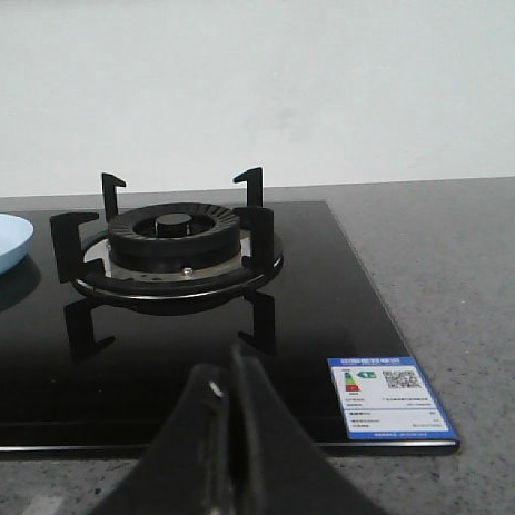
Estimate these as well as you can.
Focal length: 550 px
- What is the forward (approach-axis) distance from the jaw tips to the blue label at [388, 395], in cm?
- I'd say 12.7 cm.
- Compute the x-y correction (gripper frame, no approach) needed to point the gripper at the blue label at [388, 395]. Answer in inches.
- Move the gripper 3.1 in to the right and 3.4 in down.
